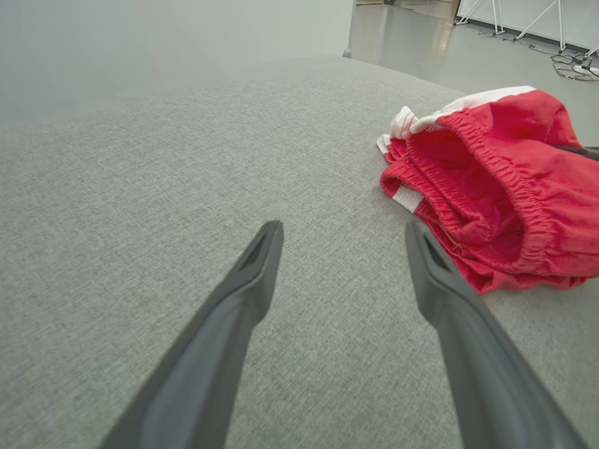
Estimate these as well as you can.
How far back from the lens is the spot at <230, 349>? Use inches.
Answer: 2.7 in from the camera.
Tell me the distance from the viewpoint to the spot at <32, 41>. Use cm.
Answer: Approximately 46.7 cm.
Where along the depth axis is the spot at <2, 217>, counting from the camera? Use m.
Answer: Depth: 0.171 m.
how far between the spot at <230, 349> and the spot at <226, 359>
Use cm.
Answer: approx 0.2 cm
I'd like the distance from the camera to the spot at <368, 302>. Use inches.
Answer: It's roughly 5.9 in from the lens.
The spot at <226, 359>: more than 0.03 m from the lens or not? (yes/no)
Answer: yes
